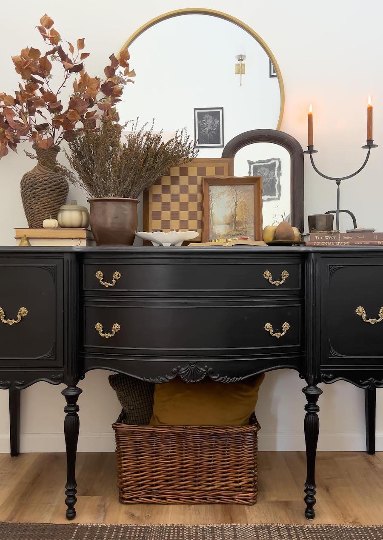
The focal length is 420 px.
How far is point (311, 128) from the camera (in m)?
1.737
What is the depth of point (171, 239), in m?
1.538
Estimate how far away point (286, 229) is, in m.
1.594
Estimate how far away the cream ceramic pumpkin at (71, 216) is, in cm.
164.1
